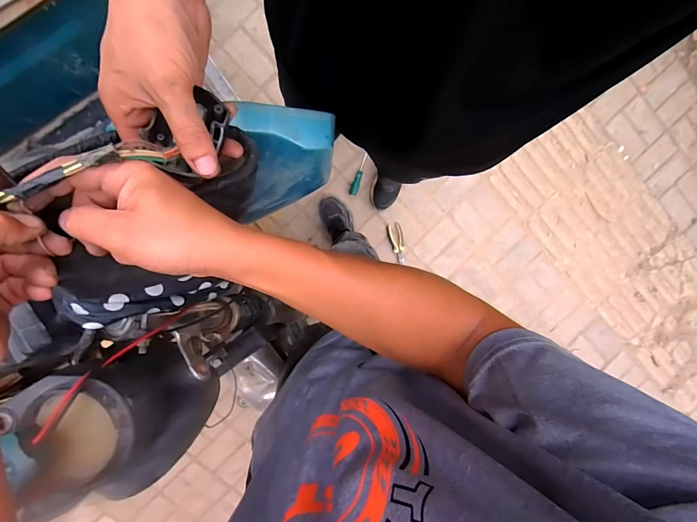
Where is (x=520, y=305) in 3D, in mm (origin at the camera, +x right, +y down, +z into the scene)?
(688, 178, 1327)

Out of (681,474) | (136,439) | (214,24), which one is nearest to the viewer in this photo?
(681,474)

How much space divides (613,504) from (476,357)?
117 millimetres

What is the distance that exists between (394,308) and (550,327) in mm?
1362

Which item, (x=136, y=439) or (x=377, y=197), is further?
(x=377, y=197)

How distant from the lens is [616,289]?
130.3 cm

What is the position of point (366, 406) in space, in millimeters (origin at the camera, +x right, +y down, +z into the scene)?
(16, 135, 306)

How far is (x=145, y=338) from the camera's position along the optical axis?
35.5 centimetres

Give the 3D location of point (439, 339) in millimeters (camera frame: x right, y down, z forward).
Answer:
(76, 65, 276)

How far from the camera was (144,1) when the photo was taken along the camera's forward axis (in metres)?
0.20

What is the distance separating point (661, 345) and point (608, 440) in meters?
1.67

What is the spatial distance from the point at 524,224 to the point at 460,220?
0.25m

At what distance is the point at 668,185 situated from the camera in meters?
1.26

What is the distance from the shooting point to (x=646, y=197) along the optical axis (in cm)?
127.3

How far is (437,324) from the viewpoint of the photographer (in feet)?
0.90

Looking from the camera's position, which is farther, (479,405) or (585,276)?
(585,276)

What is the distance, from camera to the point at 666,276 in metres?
1.29

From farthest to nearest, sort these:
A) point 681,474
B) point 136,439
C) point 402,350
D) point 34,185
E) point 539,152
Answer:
point 539,152
point 136,439
point 402,350
point 34,185
point 681,474

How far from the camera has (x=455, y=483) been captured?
0.686 feet

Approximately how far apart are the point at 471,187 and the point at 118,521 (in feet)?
6.14

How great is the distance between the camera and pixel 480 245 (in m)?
1.27

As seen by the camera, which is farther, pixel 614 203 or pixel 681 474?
pixel 614 203

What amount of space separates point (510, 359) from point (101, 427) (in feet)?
1.17
